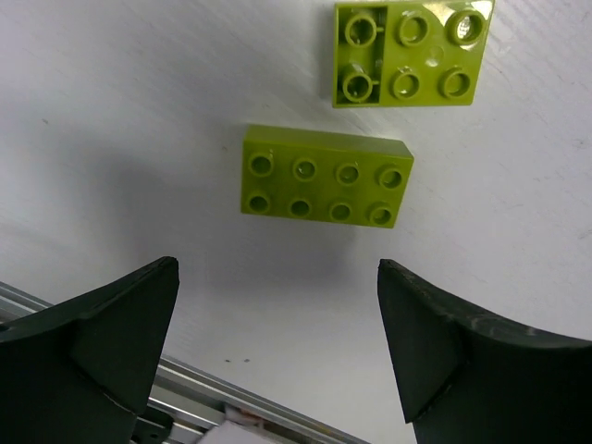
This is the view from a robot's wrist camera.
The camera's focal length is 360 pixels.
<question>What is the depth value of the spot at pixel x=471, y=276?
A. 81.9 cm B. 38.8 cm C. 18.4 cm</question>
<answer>C</answer>
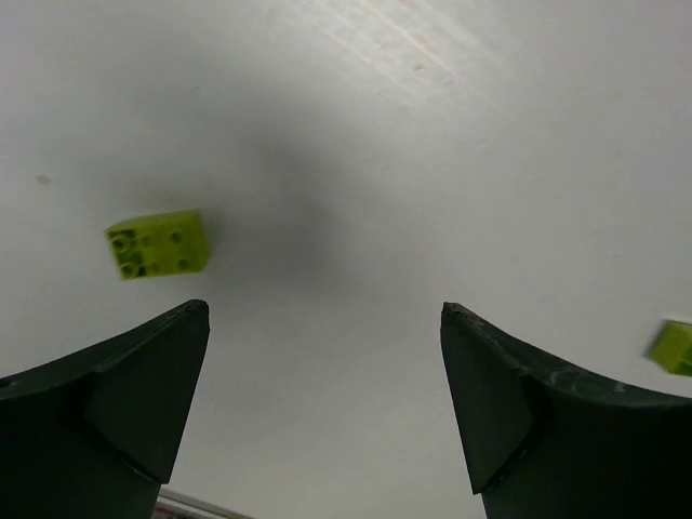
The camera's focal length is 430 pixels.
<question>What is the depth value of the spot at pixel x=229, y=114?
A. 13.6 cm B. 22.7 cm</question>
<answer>B</answer>
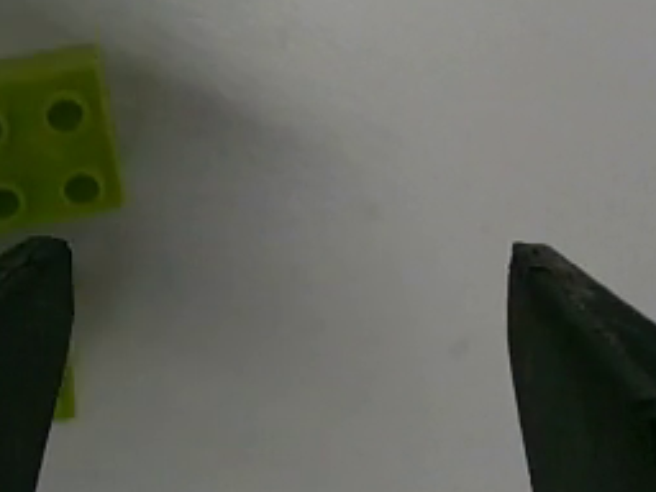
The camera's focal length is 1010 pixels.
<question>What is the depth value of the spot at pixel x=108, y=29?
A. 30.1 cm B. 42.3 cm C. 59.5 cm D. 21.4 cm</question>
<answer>D</answer>
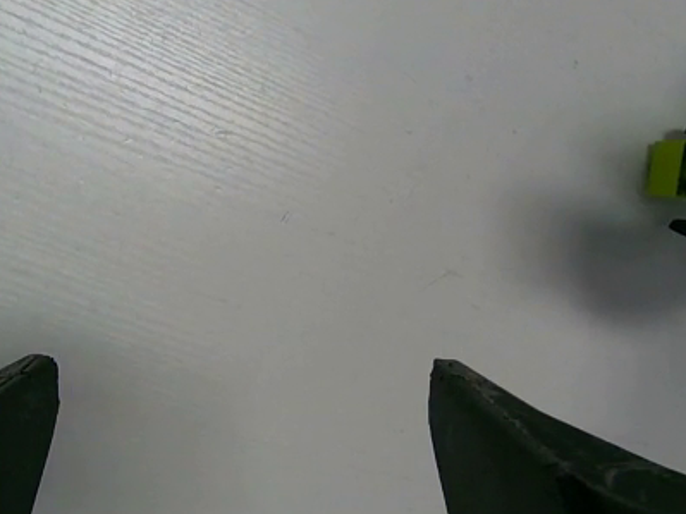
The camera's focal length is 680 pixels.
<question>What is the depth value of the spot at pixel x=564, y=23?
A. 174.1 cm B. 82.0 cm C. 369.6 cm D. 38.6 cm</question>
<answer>D</answer>
